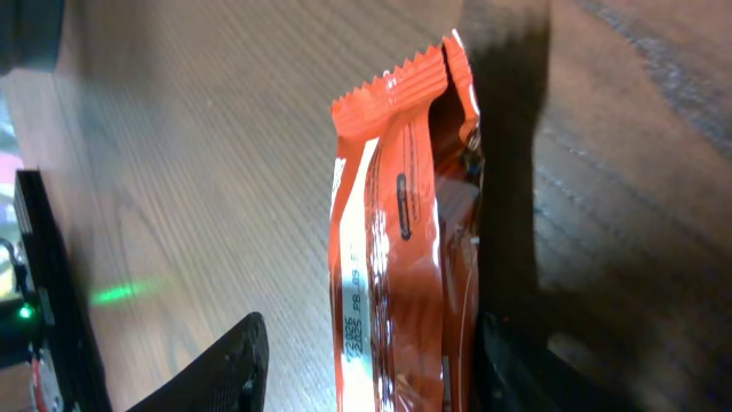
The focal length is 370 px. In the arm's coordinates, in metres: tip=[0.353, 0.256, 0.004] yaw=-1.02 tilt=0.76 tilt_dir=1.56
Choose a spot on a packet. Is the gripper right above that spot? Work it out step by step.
Packet: pixel (403, 261)
Where the gripper would land: (361, 340)
Gap right in the picture ≈ 0.016 m
Gap up in the picture ≈ 0.024 m
Picture right, in the arm's axes = (cos(yaw), sin(yaw)) = (cos(-1.02), sin(-1.02)) = (0.523, -0.852)
Picture up, in the arm's axes = (-sin(yaw), cos(yaw)) = (0.852, 0.523)
Move = gap right · picture right + gap up · picture up = 0.016 · (0.523, -0.852) + 0.024 · (0.852, 0.523) = (0.029, -0.001) m
Goal = tip + move = (0.353, 0.256) + (0.029, -0.001) = (0.382, 0.255) m
Distance to move = √(0.029² + (-0.001)²) = 0.029 m
Lined up (within 0.02 m)? 0.029 ≥ 0.02, so no
